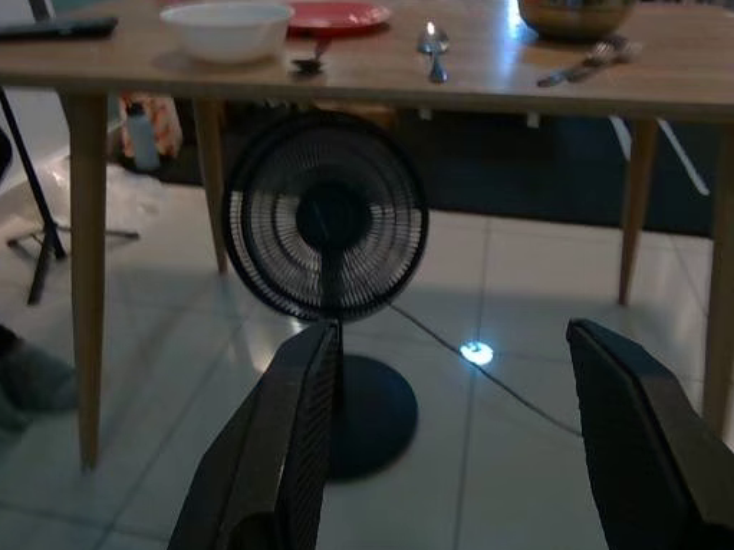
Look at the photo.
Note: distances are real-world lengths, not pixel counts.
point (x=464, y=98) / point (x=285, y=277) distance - 41.9 cm
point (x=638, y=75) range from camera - 64.5 cm
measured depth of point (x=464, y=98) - 59.1 cm
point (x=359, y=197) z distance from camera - 85.1 cm
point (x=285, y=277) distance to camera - 89.1 cm
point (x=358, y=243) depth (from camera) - 86.3 cm
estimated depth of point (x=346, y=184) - 84.9 cm
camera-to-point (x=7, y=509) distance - 95.9 cm
